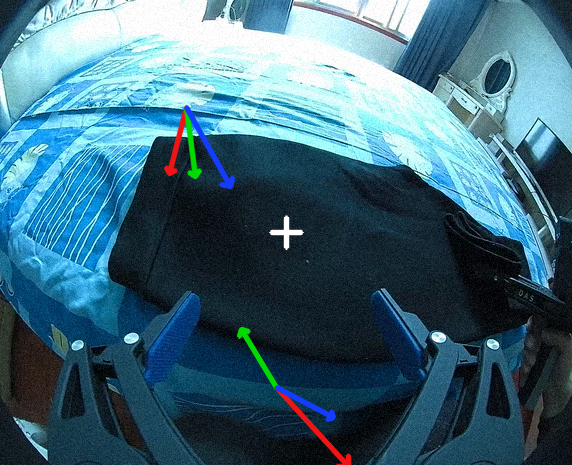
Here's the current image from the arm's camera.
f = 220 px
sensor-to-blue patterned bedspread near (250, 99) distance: 32.6 cm
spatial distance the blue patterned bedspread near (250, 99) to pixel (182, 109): 11.7 cm
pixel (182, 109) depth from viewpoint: 27.4 cm
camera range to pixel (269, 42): 73.1 cm
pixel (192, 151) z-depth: 18.4 cm
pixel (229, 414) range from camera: 14.7 cm
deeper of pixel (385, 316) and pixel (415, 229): pixel (415, 229)
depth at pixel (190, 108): 28.2 cm
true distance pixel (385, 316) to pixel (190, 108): 35.8 cm
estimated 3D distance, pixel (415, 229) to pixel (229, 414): 27.1 cm
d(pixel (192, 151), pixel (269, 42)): 95.6 cm
